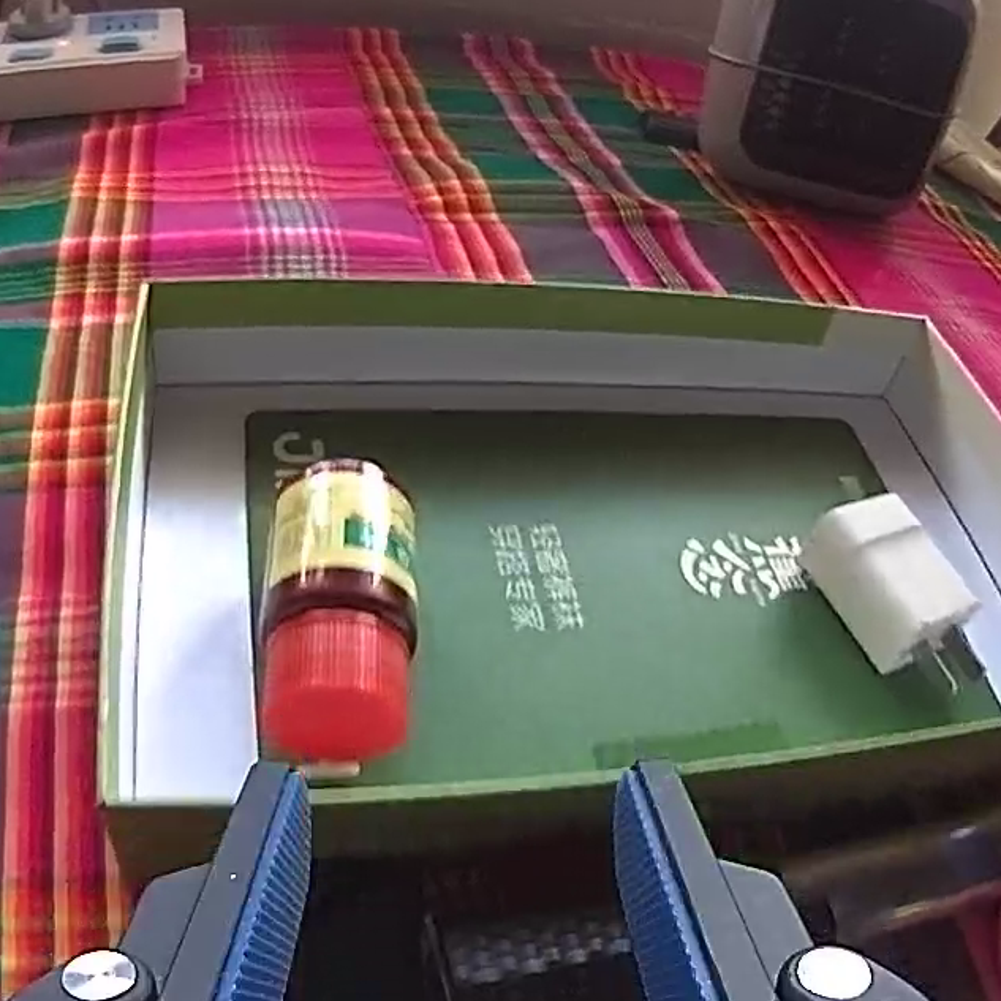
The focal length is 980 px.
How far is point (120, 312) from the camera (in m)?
0.282
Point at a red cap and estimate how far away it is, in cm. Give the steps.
Location: (339, 695)
Opposite edges: (334, 609), (334, 763)
Apparent span = 763 - 609 = 154 px
Actual span ~ 2.8 cm
Depth = focal length * actual span / apparent span = 980 * 2.8 / 154 = 17.8 cm
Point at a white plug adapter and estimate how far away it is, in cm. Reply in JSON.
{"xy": [894, 582], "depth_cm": 22.5}
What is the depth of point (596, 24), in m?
0.536
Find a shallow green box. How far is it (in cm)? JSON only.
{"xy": [585, 804], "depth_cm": 16.3}
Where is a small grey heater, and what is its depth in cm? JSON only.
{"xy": [838, 73], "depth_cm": 36.6}
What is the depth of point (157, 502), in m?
0.230
